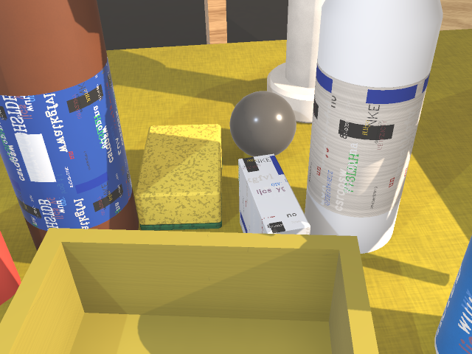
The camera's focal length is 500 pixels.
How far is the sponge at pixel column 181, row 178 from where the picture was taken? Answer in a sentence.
The sponge at pixel column 181, row 178 lies at roughly 0.425 m from the camera.
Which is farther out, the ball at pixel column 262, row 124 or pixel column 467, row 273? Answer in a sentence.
From the camera's viewpoint, the farther of the ball at pixel column 262, row 124 and pixel column 467, row 273 is the ball at pixel column 262, row 124.
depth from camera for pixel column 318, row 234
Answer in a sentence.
Seen from the camera, pixel column 318, row 234 lies at a depth of 0.414 m.
